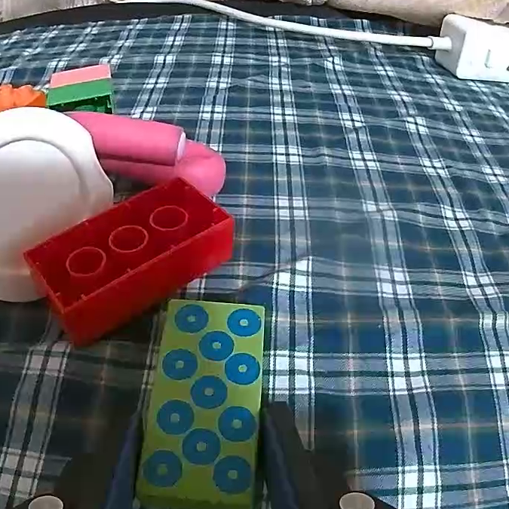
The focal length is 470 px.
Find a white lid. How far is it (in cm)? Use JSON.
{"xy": [23, 176], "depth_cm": 14.1}
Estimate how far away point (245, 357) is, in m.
0.125
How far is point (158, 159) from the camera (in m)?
0.168
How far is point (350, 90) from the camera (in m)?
0.257
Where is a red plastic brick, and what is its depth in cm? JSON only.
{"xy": [120, 262], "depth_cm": 14.5}
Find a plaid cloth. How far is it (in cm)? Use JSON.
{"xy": [480, 272], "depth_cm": 16.4}
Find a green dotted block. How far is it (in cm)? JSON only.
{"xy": [203, 412], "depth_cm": 11.5}
